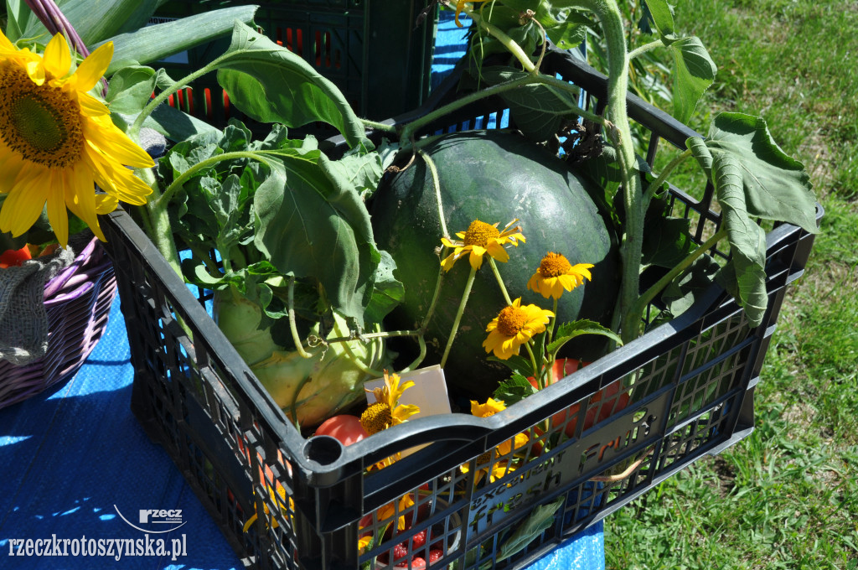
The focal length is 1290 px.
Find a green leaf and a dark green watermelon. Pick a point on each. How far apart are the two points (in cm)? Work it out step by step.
Green leaf: at (173, 37), depth: about 115.9 cm
Dark green watermelon: at (491, 200), depth: about 121.3 cm
Gap in the image plane: about 32.3 cm
Depth gap = 121.3 - 115.9 = 5.4 cm
Total distance = sqrt(gap in the image plane^2 + depth gap^2) = sqrt(32.3^2 + 5.4^2) = 32.7 cm
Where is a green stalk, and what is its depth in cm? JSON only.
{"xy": [198, 168], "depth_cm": 109.2}
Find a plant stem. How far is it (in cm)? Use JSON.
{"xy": [495, 92], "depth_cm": 124.9}
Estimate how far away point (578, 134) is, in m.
1.321
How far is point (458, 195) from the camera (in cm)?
122.4
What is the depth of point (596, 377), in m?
1.021
